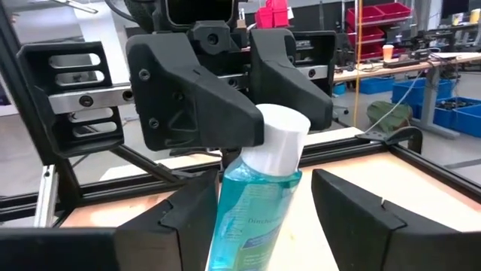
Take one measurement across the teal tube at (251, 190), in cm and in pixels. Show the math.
Actual size ≈ 2.9 cm
Endpoints: (222, 179), (289, 205)
Size in the image = √((289 - 222)² + (205 - 179)²) = 72 px
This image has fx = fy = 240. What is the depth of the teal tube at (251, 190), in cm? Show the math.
Distance from the camera = focal length · actual size / size in the image = 240 · 2.9 / 72 = 9.7 cm
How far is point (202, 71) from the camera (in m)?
0.112
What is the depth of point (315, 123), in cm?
9.6
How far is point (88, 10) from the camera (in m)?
4.092
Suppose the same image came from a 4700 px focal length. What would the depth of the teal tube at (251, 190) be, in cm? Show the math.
Distance from the camera = focal length · actual size / size in the image = 4700 · 2.9 / 72 = 189.3 cm
